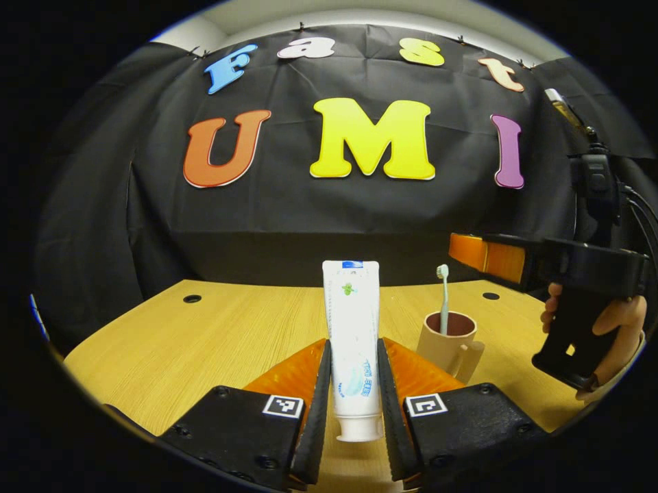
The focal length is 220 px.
Between the tan cup at (447, 346) and the wooden desktop at (194, 349), the more distant from the lens is the wooden desktop.
Measured in 3D, the distance from the spot at pixel (232, 299) to the wooden desktop at (194, 349) is 227 millimeters.
As far as I can tell, the white toothpaste tube at (351, 329) is 121 millimeters from the camera.
Along the camera's viewing axis, the spot at pixel (277, 309) is 486 millimeters out.
Out of the spot at pixel (406, 325) and the spot at pixel (493, 370), closest to the camera is the spot at pixel (493, 370).
Looking through the camera, the spot at pixel (349, 212) is about 573 millimeters away.
The camera is separated from the spot at pixel (202, 289) by 574 millimeters.
A string stretched from the white toothpaste tube at (351, 329) to the tan cup at (447, 346) would measure 186 millimeters.
